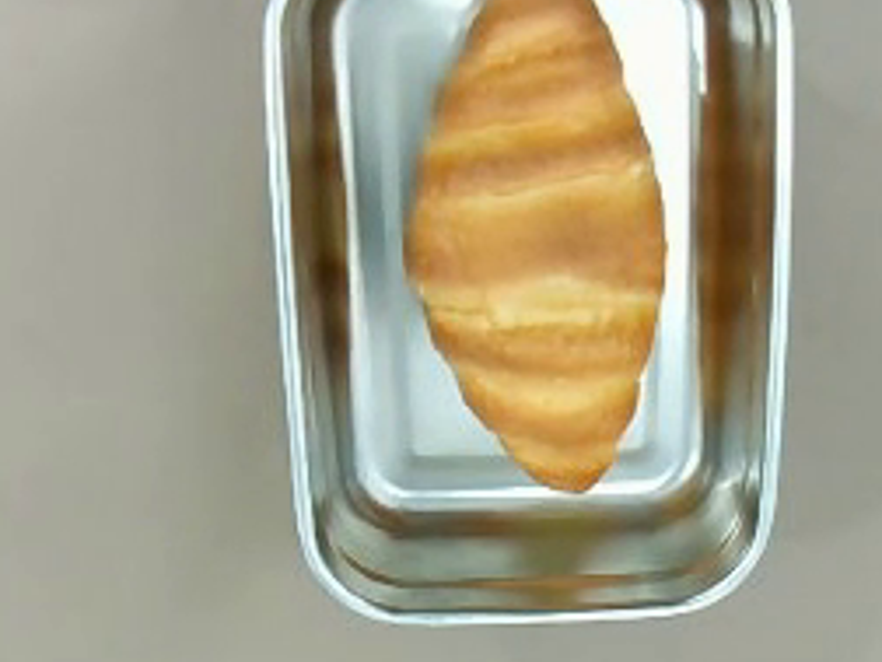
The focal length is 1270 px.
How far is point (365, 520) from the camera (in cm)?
37.6
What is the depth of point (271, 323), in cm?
37.2
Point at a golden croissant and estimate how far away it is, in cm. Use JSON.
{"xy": [537, 239], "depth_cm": 31.1}
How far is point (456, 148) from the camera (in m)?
0.319
